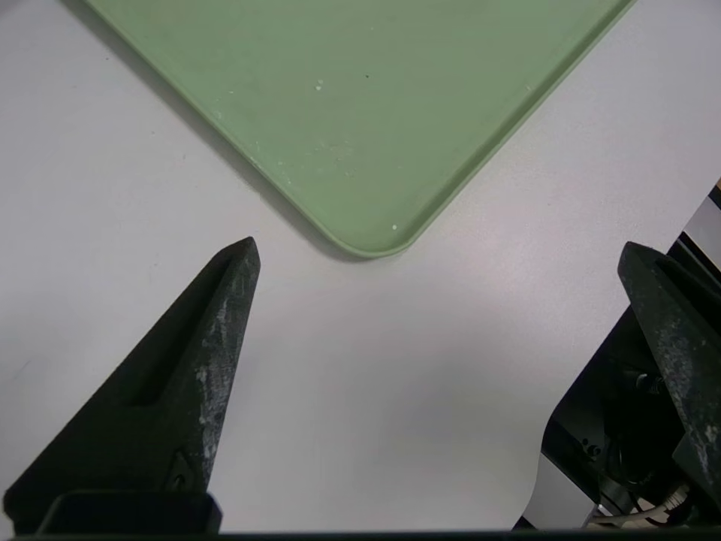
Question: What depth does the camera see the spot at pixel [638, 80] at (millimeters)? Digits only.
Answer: 330

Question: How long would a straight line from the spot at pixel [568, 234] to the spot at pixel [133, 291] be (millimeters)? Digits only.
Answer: 260

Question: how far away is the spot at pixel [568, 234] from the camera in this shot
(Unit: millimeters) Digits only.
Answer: 308

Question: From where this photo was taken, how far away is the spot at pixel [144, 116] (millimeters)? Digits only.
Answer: 265

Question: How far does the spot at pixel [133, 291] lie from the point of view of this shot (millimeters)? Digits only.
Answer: 256

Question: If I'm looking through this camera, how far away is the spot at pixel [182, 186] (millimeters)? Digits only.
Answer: 266

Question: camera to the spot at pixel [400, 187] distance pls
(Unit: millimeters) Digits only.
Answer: 287

